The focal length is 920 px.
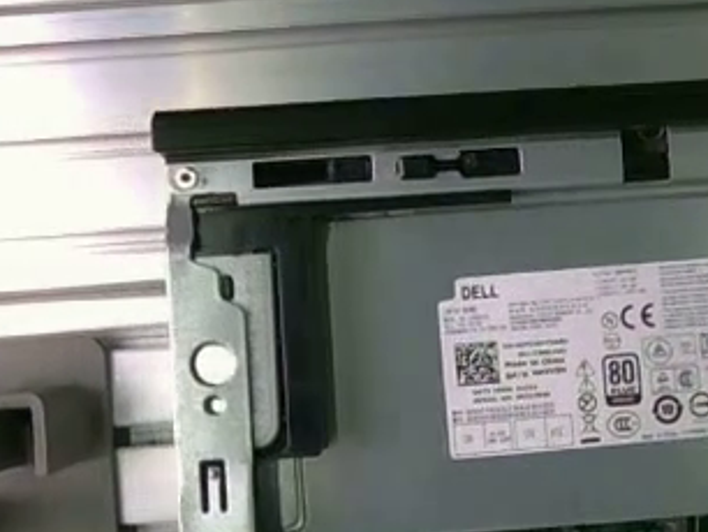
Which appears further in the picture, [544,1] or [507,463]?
[544,1]

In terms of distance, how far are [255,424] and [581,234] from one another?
0.09 m

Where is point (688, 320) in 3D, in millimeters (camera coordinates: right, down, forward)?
(79, 13, 210)

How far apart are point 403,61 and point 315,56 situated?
3.6 centimetres

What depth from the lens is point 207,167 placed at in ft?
0.68

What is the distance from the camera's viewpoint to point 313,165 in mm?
208

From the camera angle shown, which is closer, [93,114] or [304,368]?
[304,368]

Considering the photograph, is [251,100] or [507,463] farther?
[251,100]

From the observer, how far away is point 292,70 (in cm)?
37.7

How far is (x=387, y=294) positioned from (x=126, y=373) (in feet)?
0.64

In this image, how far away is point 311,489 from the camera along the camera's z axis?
0.700 ft

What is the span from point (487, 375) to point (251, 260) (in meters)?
0.06

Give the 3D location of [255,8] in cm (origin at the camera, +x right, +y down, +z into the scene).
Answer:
(-3.9, -10.5, 38.0)

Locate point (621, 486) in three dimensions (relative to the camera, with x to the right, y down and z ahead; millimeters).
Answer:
(63, 52, 210)

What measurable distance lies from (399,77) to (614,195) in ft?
0.59

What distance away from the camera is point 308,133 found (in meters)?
0.21

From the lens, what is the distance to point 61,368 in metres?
0.37

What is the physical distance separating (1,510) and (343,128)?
0.25 metres

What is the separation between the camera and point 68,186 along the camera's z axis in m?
0.38

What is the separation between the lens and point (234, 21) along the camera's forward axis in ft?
1.25

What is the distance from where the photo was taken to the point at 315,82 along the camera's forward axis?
37.7 cm
